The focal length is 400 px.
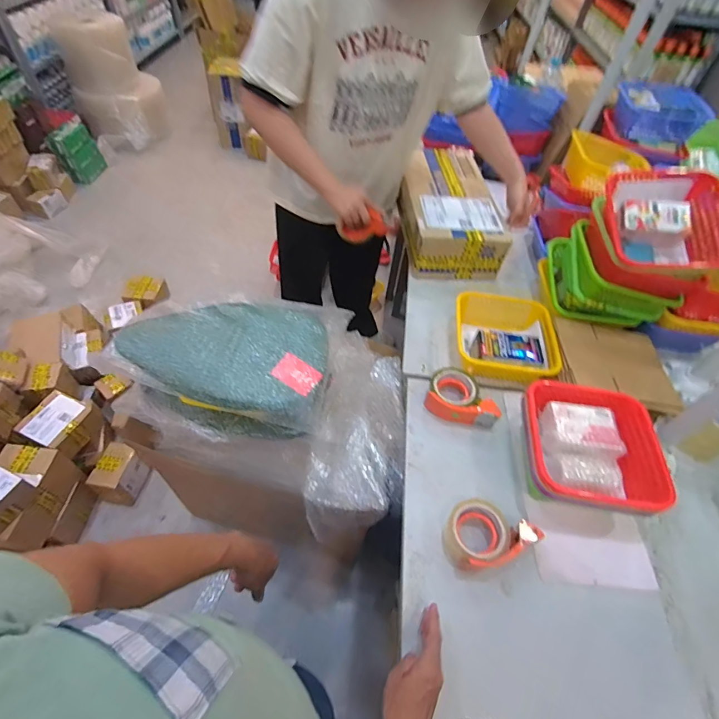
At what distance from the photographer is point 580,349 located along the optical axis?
35.62 inches

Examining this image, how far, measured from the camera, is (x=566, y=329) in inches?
36.86

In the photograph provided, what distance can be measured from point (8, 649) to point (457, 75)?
1.248 meters

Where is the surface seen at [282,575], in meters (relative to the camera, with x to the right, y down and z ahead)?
(-0.242, 0.682, 1.261)

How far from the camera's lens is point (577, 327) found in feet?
3.059

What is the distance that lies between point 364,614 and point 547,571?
0.830 meters

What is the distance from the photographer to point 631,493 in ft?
2.264

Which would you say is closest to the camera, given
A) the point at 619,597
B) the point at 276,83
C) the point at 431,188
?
the point at 619,597

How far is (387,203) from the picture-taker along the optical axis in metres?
1.264

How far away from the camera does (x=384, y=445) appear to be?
902 millimetres

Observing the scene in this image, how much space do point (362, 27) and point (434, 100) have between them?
0.286 metres

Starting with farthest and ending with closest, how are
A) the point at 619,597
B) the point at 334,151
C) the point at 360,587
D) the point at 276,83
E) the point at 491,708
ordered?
the point at 360,587
the point at 334,151
the point at 276,83
the point at 619,597
the point at 491,708

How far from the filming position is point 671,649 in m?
0.616

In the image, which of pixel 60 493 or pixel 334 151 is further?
pixel 60 493

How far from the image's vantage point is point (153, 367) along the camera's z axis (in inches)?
32.77

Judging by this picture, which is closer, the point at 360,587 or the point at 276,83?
the point at 276,83

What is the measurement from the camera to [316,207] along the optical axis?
3.921 ft

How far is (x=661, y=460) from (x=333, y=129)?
97.2 cm

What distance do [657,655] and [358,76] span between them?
1.218 metres

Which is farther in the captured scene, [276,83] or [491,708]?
[276,83]

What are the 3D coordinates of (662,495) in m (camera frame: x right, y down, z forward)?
(0.496, 0.223, 0.653)

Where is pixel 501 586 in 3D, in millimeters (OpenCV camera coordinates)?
(232, 373, 655)

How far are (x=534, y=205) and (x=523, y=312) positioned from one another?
52.5cm
